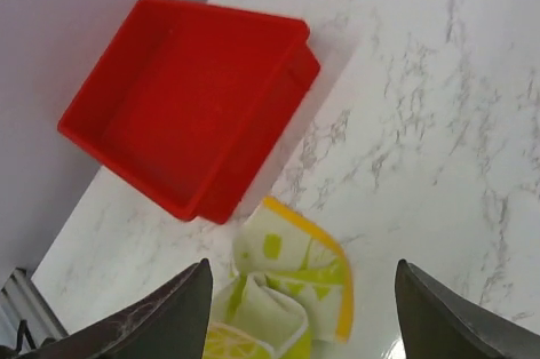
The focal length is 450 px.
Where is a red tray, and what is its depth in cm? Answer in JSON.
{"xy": [197, 86], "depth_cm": 74.4}
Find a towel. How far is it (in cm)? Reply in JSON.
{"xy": [288, 296], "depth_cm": 48.0}
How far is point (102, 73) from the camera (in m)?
0.800
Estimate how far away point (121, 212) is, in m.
0.730
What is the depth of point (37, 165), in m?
0.799
